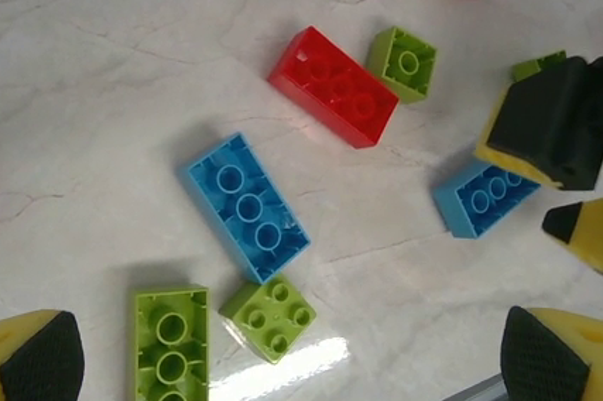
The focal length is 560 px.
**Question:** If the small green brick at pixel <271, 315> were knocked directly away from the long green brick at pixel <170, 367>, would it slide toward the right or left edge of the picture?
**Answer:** Right

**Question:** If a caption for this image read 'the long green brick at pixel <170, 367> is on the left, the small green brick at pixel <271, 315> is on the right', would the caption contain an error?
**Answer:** No

